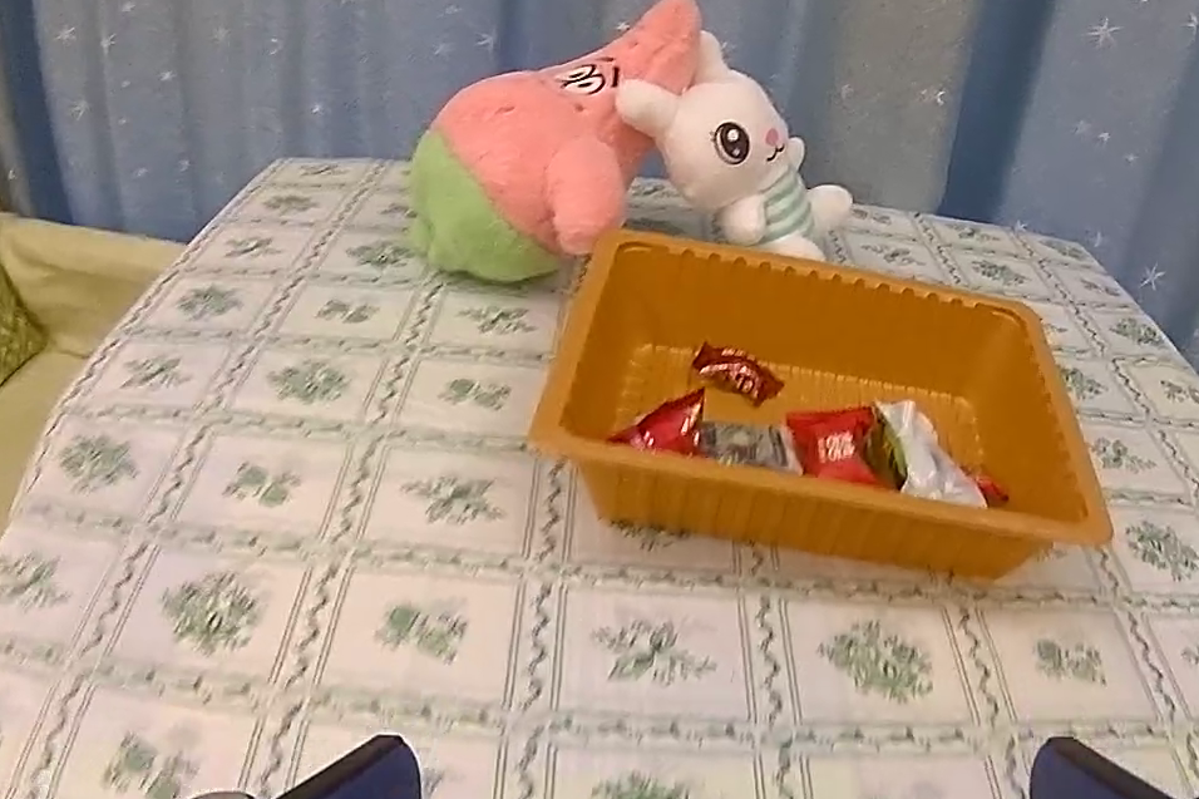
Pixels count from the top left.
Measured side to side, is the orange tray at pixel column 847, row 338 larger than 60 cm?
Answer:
nope
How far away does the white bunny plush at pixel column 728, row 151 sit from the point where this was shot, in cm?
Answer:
59.1
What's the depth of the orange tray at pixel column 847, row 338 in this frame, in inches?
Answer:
22.1
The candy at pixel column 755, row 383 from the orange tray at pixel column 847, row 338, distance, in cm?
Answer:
7.0
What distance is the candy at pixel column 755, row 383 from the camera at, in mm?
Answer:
535
